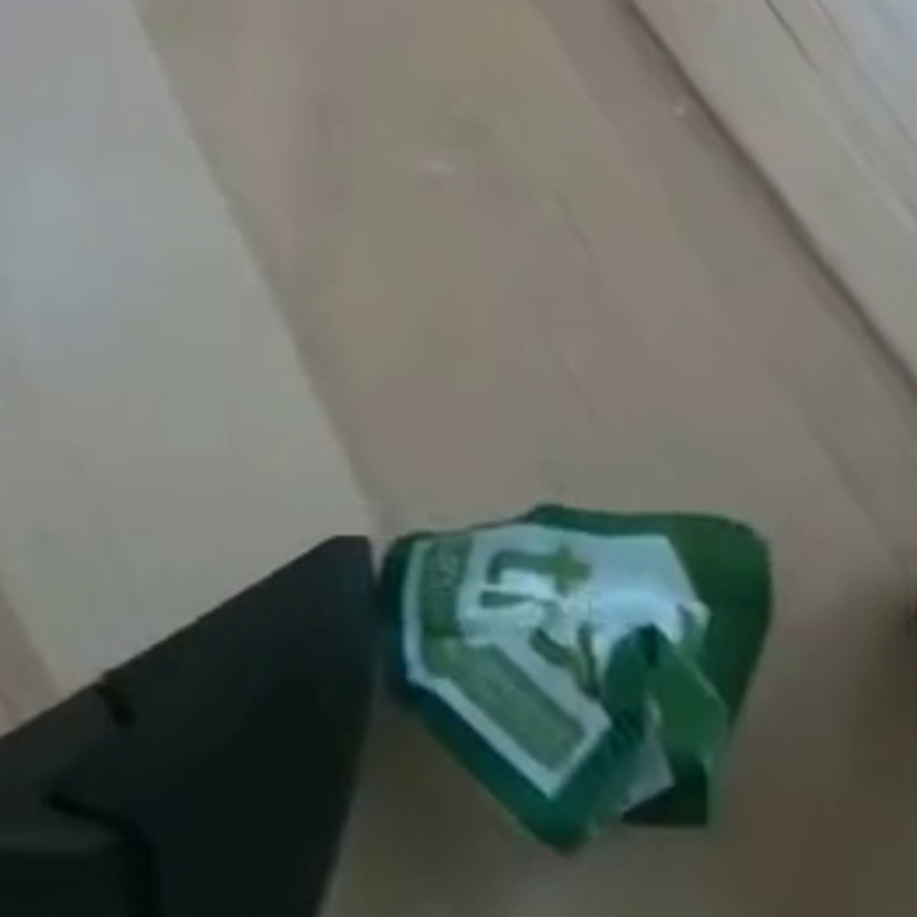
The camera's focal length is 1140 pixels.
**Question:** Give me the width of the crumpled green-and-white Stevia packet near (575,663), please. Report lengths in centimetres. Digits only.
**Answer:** 2.9

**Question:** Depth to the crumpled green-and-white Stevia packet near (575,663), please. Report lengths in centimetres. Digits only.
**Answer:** 8.9

